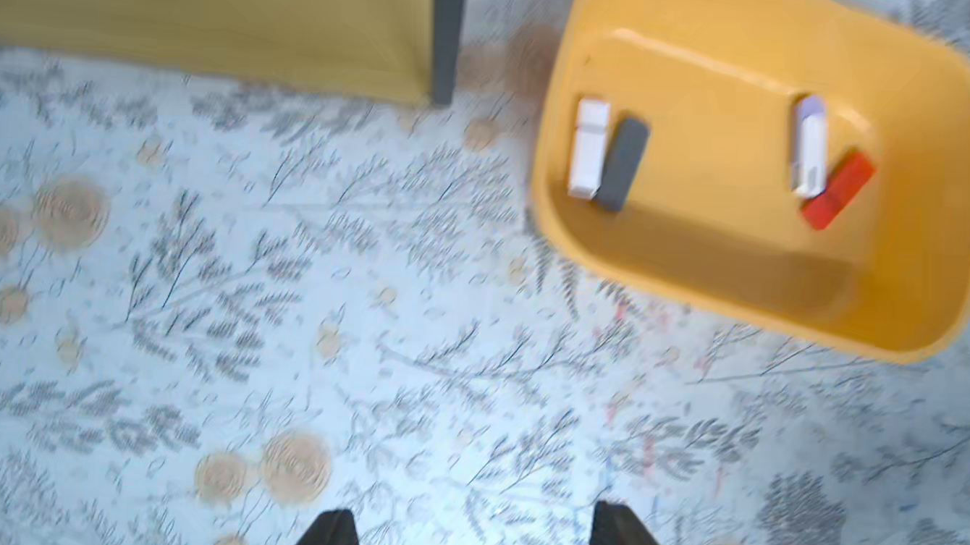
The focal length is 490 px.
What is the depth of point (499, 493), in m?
0.286
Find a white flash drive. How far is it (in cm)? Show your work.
Position in the image: (591, 134)
Edges: (581, 198), (596, 99)
Size in pixels = √((596 - 581)² + (198 - 99)²) = 100 px
Real size ≈ 5.6 cm
Distance from the camera = focal length × real size / size in pixels = 490 × 5.6 / 100 = 27.4 cm
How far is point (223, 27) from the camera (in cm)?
26.6
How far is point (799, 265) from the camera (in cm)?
30.9
